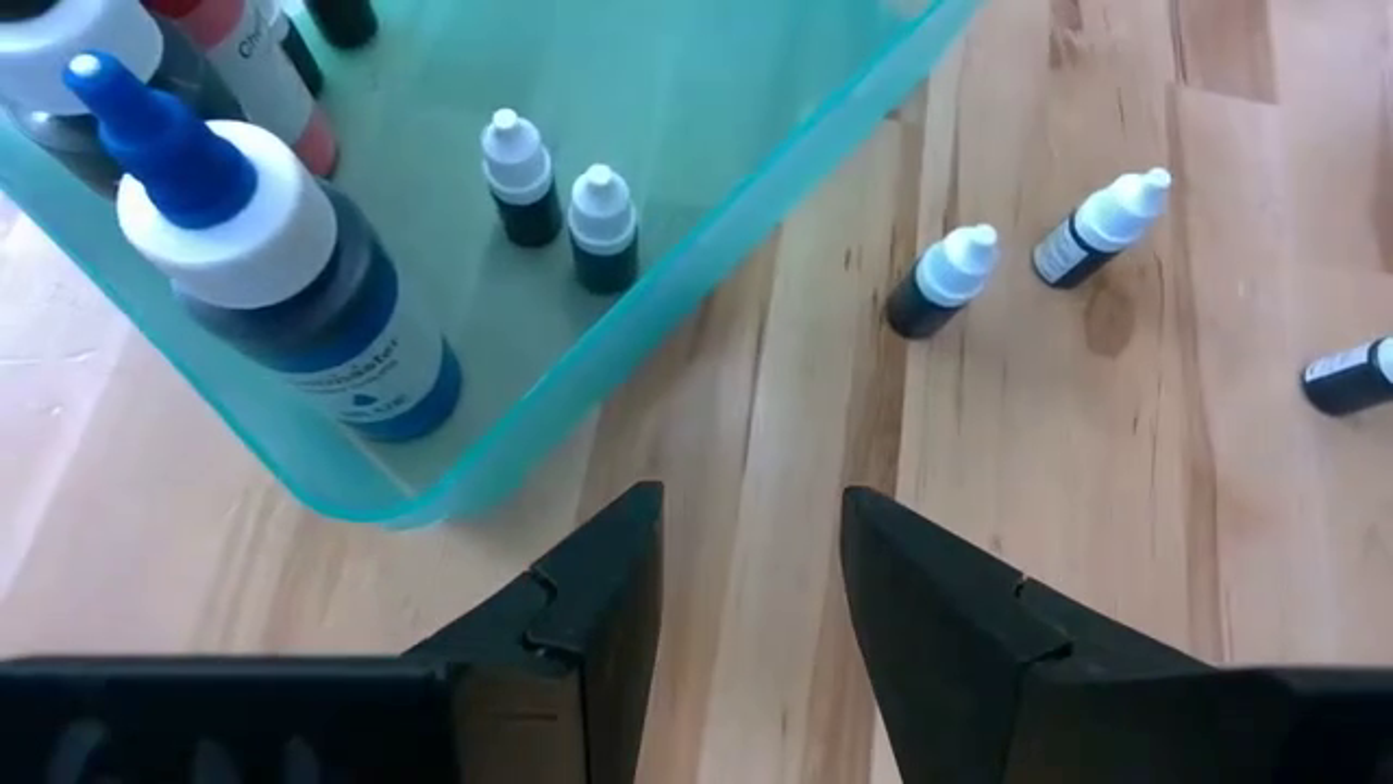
1. To bring the white cap seen at [601, 218] horizontally closer to the blue bottle seen at [264, 247], is moving it rightward in the image the wrong way?
Yes
2. If you cut out the blue bottle seen at [264, 247] and the white cap seen at [601, 218] and pasted them in a row reversing their left-to-right order, which would be leftmost, the blue bottle seen at [264, 247] or the white cap seen at [601, 218]?
The white cap
3. Would the white cap seen at [601, 218] need a longer hook than the blue bottle seen at [264, 247] to pull it in to the camera?
Yes
4. Someone mistakenly called the bigger of these two the smaller one. Which did they call smaller, the blue bottle seen at [264, 247] or the white cap seen at [601, 218]?
The blue bottle
5. If the camera can't move and both are equally far away, which of the white cap seen at [601, 218] or the blue bottle seen at [264, 247] would need a more telephoto setting to fill the picture?
The white cap
